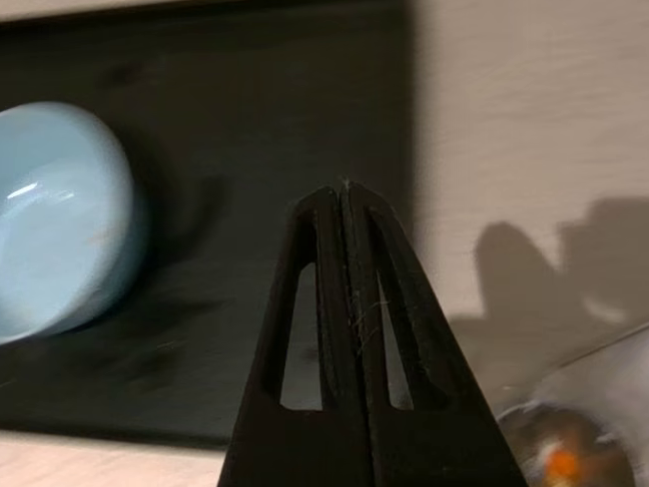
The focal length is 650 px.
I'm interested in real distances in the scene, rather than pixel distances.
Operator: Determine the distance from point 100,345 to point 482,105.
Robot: 234 mm.
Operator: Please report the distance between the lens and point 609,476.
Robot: 278 mm.
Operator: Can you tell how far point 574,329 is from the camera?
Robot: 294 mm.
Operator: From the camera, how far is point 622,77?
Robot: 322 mm.
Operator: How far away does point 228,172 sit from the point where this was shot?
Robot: 348 mm.
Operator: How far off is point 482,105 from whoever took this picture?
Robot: 332 mm.
